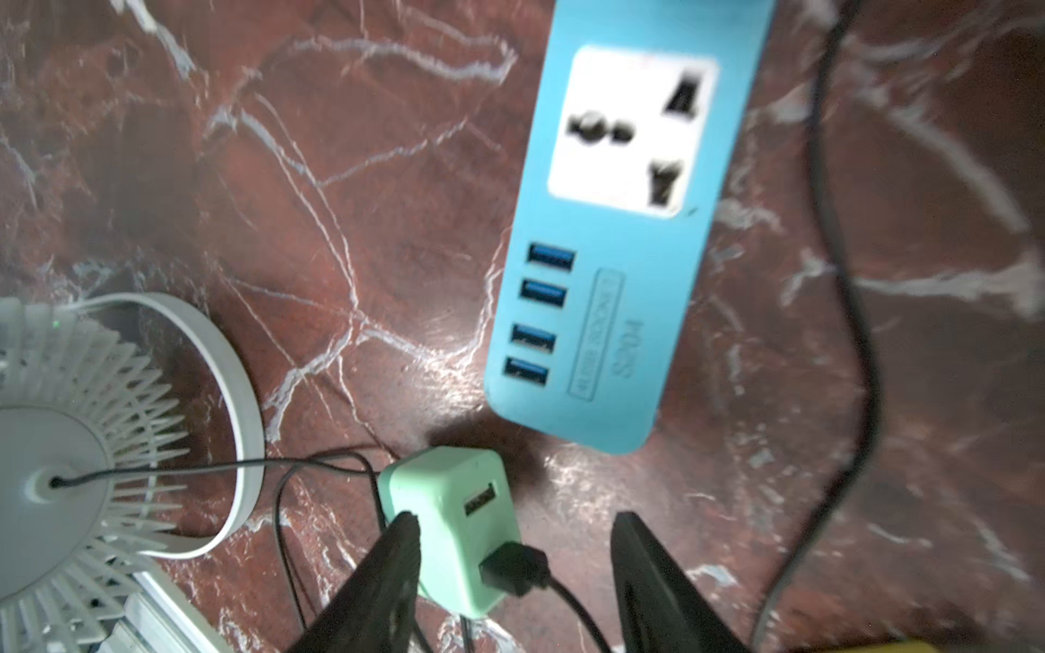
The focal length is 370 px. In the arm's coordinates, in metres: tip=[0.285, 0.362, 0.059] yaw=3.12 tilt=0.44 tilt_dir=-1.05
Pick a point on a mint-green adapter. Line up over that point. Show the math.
Mint-green adapter: pixel (435, 498)
Where the gripper would land: (545, 453)
Error right in the image ≈ -0.024 m
Error up in the image ≈ 0.002 m
Image right, in the arm's axes = (cos(yaw), sin(yaw)) = (cos(3.12), sin(3.12)) = (-1.000, 0.022)
Image up, in the arm's axes = (-sin(yaw), cos(yaw)) = (-0.022, -1.000)
Move = error right · image right + error up · image up = -0.024 · (-1.000, 0.022) + 0.002 · (-0.022, -1.000) = (0.024, -0.003) m
Target = tip + move = (0.285, 0.362) + (0.024, -0.003) = (0.309, 0.359) m
Length of the move = √(0.024² + (-0.003)²) = 0.024 m
Already lined up (within 0.02 m)? 0.024 ≥ 0.02, so no
